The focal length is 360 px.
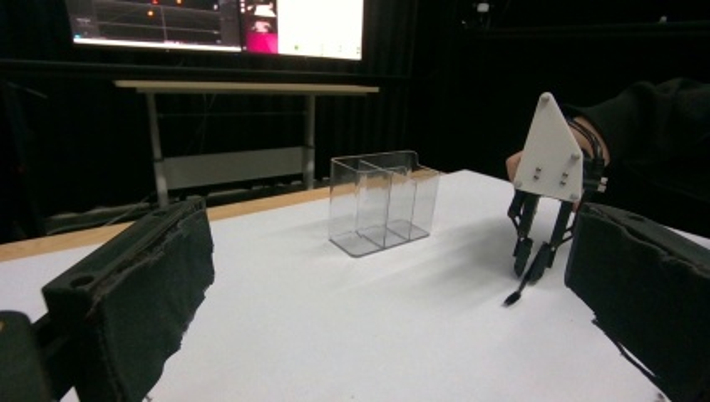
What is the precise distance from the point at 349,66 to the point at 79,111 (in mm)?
1328

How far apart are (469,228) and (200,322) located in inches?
14.36

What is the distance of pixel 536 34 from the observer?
1.09m

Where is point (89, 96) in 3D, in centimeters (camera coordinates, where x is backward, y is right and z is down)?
(-167.7, -123.1, -48.7)

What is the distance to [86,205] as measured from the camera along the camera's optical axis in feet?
6.01

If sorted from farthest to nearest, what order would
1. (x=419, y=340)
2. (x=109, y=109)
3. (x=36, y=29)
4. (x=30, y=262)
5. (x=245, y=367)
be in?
(x=109, y=109), (x=36, y=29), (x=30, y=262), (x=419, y=340), (x=245, y=367)

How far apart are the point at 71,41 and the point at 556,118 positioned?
1.67 m

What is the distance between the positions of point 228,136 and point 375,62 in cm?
99.4

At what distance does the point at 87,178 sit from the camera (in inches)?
70.66

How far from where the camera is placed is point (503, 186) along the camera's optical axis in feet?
2.31

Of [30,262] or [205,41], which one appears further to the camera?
[205,41]

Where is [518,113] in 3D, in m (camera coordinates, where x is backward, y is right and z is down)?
(-1.237, 0.565, -0.300)

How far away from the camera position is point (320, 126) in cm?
244.0

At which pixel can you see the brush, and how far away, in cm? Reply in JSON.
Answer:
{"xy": [513, 298], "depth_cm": 34.3}

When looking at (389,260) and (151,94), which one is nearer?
(389,260)

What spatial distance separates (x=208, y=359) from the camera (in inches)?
10.09

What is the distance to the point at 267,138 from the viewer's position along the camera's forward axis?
2150 millimetres

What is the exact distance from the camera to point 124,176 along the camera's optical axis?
74.84 inches
